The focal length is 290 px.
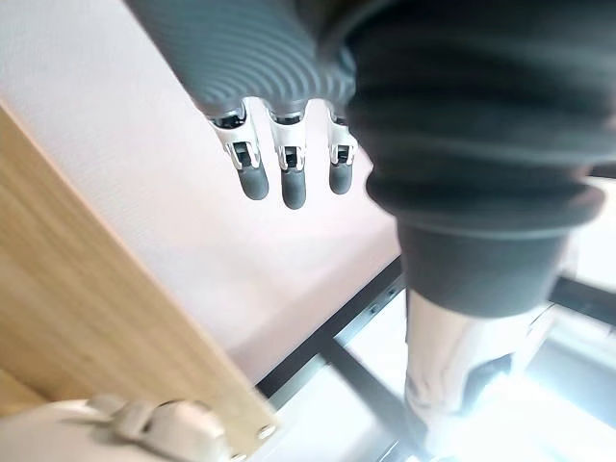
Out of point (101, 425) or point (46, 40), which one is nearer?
point (101, 425)

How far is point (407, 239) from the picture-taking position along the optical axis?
0.063 metres

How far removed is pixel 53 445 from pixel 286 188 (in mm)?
106

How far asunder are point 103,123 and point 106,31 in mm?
40

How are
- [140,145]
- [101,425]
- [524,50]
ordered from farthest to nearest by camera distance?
[140,145], [101,425], [524,50]

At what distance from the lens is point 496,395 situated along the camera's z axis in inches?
2.85

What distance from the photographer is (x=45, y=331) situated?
107 mm

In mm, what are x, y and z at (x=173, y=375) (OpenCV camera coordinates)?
(-70, 67, 141)

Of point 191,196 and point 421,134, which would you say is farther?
point 191,196

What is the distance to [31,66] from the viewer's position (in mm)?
118

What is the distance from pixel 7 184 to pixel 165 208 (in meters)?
0.071

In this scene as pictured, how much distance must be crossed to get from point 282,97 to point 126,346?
0.405ft

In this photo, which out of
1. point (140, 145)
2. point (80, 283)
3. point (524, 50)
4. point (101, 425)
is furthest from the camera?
point (140, 145)

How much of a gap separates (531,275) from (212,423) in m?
0.100

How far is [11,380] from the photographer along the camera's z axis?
0.103m

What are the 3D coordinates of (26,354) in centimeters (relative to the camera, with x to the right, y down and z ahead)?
(-10.7, 4.2, 10.5)

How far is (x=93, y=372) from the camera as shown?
0.120m

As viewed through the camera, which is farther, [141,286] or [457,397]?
[141,286]

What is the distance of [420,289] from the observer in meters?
0.063

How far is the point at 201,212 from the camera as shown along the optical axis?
174mm

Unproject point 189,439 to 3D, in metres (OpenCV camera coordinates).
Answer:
(-0.038, 0.059, 0.086)

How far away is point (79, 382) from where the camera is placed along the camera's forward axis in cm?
11.8
